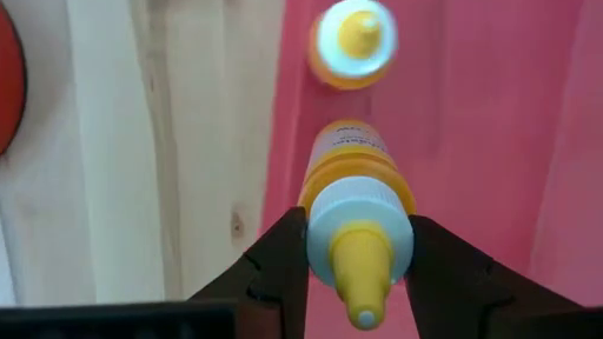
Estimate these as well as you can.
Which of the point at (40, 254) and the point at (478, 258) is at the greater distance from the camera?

the point at (40, 254)

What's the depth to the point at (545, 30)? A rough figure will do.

22 cm

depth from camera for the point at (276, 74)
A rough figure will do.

23 cm

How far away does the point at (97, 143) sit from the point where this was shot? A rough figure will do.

24 cm

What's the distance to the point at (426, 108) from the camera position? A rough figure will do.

23 cm

